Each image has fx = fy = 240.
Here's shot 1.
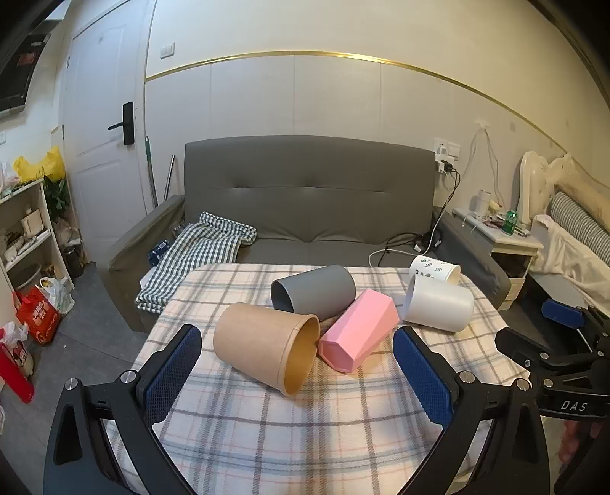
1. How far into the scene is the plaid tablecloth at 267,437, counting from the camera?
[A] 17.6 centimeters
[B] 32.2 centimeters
A
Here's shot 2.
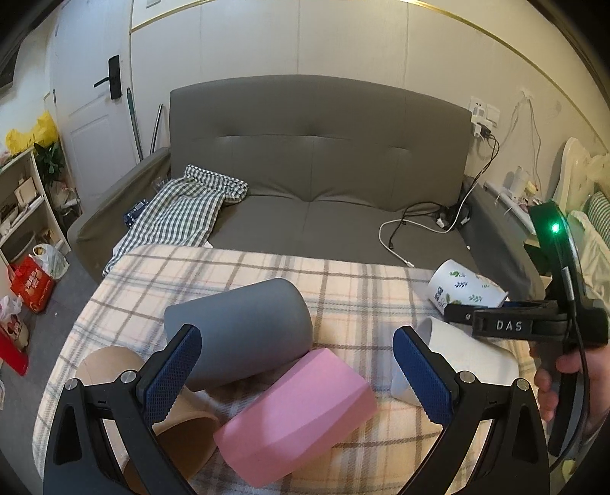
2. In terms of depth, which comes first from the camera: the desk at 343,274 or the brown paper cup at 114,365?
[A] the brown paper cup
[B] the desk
A
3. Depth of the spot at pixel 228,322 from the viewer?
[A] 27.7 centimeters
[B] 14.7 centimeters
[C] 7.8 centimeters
B
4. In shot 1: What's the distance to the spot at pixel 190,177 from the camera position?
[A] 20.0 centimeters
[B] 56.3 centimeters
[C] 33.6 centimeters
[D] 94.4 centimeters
D
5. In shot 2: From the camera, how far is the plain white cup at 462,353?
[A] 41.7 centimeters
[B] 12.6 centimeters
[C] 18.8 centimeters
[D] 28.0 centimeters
B
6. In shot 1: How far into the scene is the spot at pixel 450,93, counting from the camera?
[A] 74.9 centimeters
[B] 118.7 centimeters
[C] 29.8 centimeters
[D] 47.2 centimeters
A
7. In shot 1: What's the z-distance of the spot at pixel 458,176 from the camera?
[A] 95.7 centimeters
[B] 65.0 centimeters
A
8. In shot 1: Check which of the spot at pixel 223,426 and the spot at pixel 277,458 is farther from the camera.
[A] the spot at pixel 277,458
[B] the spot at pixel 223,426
B
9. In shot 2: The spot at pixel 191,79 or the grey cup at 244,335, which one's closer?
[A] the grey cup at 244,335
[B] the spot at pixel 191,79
A
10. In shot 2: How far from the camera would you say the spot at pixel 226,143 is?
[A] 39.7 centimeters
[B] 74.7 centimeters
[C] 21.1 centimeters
B
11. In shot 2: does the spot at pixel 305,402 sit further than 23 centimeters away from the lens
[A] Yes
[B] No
B
